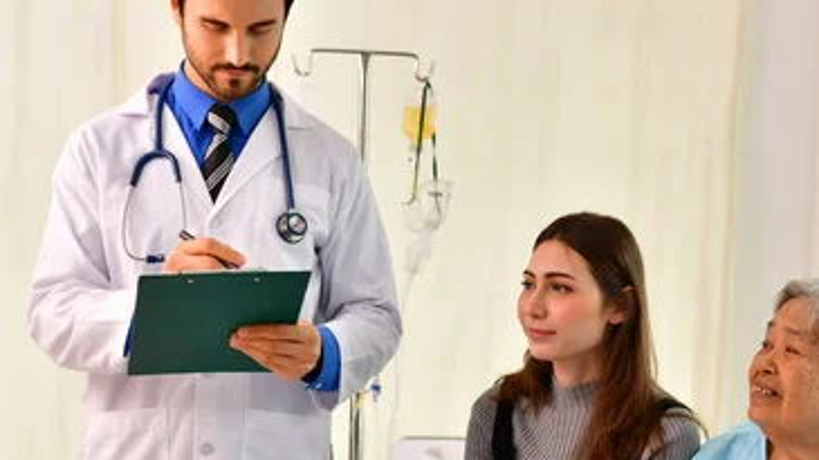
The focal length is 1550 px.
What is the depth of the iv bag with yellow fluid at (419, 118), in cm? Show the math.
Endpoints: (425, 87), (425, 143)
Physical size ≈ 12.1 cm
Apparent size = 143 - 87 = 56 px
Distance = focal length × physical size / apparent size = 1550 × 12.1 / 56 = 334.9 cm
